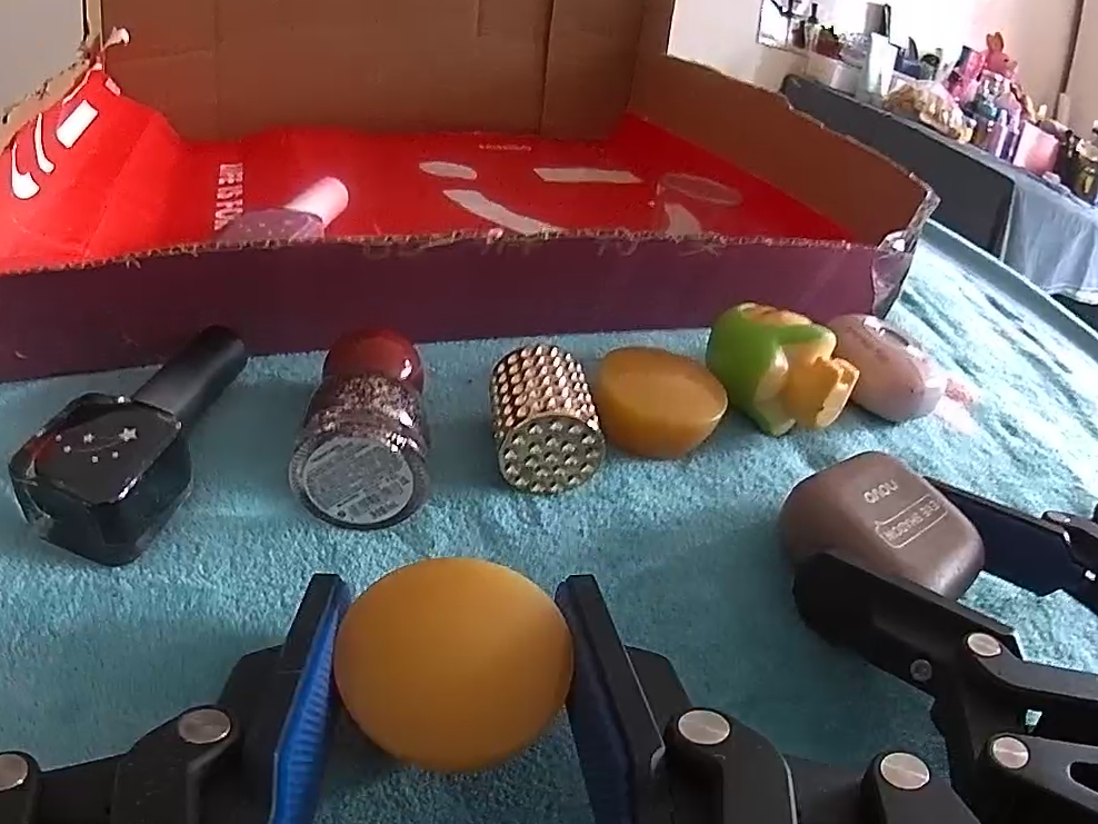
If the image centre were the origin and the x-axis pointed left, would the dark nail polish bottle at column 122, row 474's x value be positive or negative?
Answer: positive
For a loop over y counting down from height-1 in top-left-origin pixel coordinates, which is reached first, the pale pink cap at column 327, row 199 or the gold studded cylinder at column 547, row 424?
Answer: the gold studded cylinder
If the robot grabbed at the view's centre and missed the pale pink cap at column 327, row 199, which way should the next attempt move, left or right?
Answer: left
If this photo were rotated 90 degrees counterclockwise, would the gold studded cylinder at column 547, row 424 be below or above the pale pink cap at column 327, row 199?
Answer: above
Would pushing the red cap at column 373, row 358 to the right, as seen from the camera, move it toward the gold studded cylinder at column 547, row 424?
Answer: yes
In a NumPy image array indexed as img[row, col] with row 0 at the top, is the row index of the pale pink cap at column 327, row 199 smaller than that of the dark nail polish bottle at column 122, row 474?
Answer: yes
